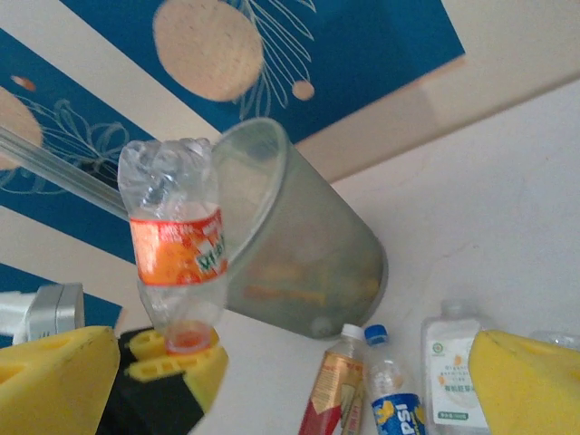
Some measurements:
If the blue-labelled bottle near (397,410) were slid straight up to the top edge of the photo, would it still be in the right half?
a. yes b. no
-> a. yes
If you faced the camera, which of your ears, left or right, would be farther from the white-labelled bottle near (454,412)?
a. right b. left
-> a. right
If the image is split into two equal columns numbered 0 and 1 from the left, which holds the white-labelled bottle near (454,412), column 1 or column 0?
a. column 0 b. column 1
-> b. column 1
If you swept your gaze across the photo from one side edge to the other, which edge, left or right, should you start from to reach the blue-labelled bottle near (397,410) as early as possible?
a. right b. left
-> a. right
